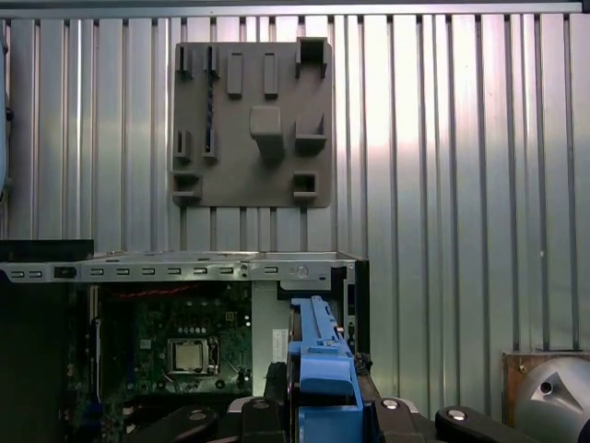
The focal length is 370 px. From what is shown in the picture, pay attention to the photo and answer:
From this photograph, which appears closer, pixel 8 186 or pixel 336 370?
pixel 336 370

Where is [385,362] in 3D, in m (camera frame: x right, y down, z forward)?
(0.118, 0.178, 0.474)

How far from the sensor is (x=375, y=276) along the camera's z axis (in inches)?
18.78

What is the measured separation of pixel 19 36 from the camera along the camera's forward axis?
486 millimetres

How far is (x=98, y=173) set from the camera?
481 mm

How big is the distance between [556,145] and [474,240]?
0.559 ft

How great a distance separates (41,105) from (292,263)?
1.404ft

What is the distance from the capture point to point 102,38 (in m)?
0.49

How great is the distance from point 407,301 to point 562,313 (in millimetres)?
209

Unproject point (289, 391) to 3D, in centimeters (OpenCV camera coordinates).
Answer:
(-0.2, 5.8, 12.8)

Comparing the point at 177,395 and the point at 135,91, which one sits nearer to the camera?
the point at 177,395

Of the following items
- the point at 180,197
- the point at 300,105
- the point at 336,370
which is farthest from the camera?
the point at 300,105

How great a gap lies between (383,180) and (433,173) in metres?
0.07

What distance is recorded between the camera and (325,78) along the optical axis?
47.6 cm

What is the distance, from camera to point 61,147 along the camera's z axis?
482 mm

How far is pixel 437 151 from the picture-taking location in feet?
1.58

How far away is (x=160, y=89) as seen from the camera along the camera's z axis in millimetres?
485

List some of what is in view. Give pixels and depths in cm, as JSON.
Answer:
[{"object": "slatted table", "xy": [442, 139], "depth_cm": 48.3}]
